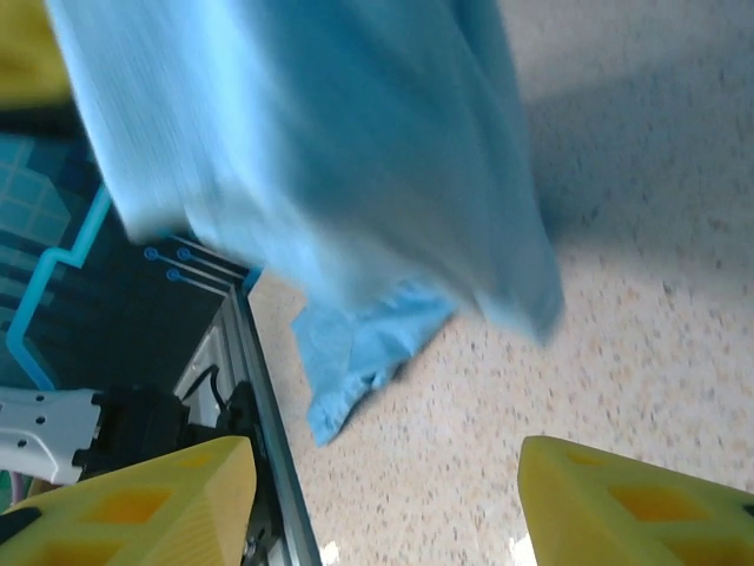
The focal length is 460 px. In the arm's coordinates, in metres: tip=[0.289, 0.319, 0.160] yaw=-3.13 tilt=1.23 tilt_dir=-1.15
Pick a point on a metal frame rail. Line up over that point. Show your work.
Metal frame rail: at (269, 402)
Going straight down, the gripper lands at: (682, 519)
Error right in the picture ≈ -0.344 m
Error up in the picture ≈ 0.142 m
Picture right, in the arm's axes = (cos(yaw), sin(yaw)) = (cos(-3.13), sin(-3.13)) = (-1.000, -0.012)
Picture up, in the arm's axes = (-sin(yaw), cos(yaw)) = (0.012, -1.000)
Move = error right · picture right + error up · picture up = -0.344 · (-1.000, -0.012) + 0.142 · (0.012, -1.000) = (0.346, -0.138) m
New position = tip + move = (0.289, 0.319) + (0.346, -0.138) = (0.635, 0.181) m
Distance to move = √(0.346² + (-0.138)²) = 0.373 m
Lined up before moving (within 0.02 m)? 0.373 ≥ 0.02, so no
